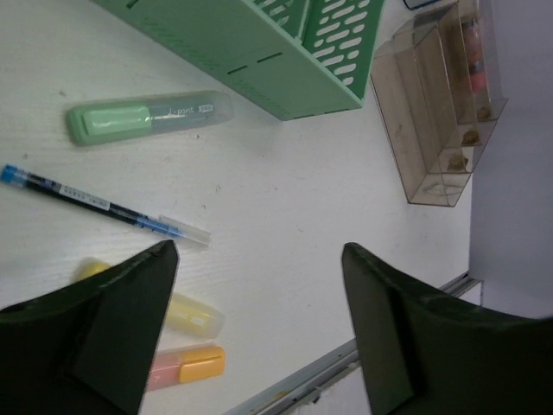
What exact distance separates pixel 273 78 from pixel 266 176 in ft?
0.31

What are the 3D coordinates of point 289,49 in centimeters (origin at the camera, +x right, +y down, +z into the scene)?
(1.2, -10.2, 21.3)

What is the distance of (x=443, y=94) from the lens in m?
0.56

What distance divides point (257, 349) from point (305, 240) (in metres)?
0.12

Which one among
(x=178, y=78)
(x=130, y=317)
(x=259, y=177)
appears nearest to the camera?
(x=130, y=317)

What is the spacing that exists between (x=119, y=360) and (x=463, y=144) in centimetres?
63.4

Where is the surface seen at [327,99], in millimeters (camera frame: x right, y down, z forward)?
(45, -87, 266)

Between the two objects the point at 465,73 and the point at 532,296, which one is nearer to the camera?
the point at 465,73

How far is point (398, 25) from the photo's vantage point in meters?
0.47

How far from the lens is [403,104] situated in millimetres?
488

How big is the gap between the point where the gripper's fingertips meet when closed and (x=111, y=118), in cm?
13.1

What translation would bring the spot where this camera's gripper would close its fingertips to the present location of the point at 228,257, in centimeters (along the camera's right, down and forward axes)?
(-3.1, 2.4, 14.6)

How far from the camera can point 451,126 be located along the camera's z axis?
607mm

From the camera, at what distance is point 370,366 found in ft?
0.35

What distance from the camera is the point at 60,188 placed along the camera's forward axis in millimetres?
198

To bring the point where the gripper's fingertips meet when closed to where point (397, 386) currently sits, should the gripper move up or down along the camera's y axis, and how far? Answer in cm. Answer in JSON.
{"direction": "down", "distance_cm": 2.6}

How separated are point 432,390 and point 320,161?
12.47 inches

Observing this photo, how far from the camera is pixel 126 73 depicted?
0.23 meters

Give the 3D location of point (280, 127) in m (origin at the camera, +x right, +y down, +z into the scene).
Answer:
(0.010, -0.080, 0.327)

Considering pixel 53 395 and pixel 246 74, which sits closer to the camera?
pixel 53 395

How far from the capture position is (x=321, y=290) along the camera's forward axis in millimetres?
388

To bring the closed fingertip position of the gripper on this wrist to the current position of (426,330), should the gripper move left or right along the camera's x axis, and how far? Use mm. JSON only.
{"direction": "right", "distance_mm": 36}

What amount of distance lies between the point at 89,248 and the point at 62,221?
0.02 m

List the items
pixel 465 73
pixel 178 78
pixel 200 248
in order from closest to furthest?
pixel 178 78 → pixel 200 248 → pixel 465 73

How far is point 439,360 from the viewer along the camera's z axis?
62 mm

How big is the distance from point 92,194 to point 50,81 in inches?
2.77
